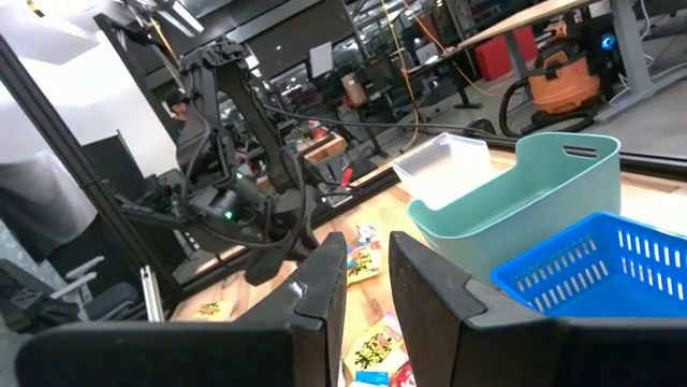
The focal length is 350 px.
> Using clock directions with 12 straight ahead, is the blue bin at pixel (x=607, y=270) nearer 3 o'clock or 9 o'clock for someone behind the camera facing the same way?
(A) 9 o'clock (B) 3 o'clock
B
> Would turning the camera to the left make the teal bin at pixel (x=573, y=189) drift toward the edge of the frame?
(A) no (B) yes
B
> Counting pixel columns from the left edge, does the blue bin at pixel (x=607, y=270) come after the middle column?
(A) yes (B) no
A
